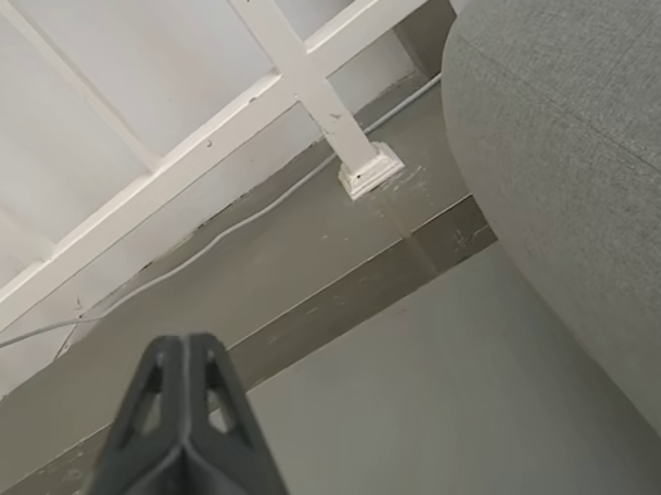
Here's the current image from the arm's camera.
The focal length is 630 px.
How much distance separates the camera from point (229, 149)? [inches]
=> around 30.3 inches
Find the distance between point (112, 282) and point (229, 149). [inches]
=> around 17.2 inches
How far is point (534, 462) from me, looking through this camera? [inches]
=> around 22.0 inches
